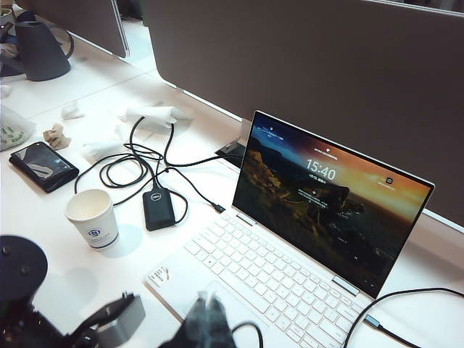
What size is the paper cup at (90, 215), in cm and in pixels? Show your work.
True span ≈ 11.2 cm
Edge pixels: (83, 191), (102, 251)
Span in the image = sqrt((102 - 83)^2 + (251 - 191)^2) = 63 px
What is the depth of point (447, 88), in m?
0.472
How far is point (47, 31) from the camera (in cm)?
107.0
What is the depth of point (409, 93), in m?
0.514
